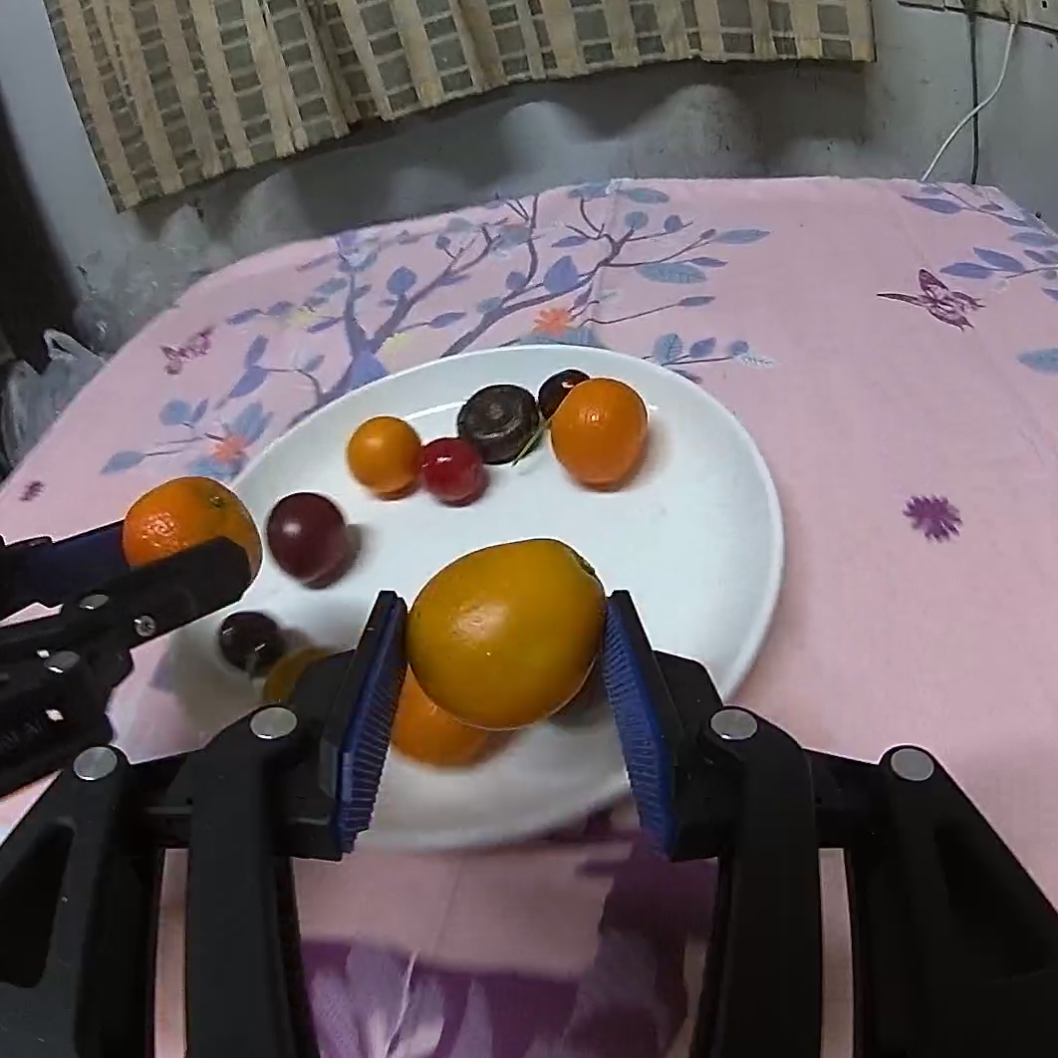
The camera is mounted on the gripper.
Input: What is the depth of the white plate @ (692, 537) relative to the small orange fruit @ (178, 514), as seen from the camera: closer or farther?
Options: farther | closer
Output: farther
Input: Horizontally speaking, does the small orange fruit @ (178, 514) need to move left or right to be in the middle of the image?
Options: right | left
Output: right
Input: To be at the yellowish fruit @ (504, 627), must the small orange fruit @ (178, 514) go farther from the camera or closer to it?
Options: closer | farther
Output: closer
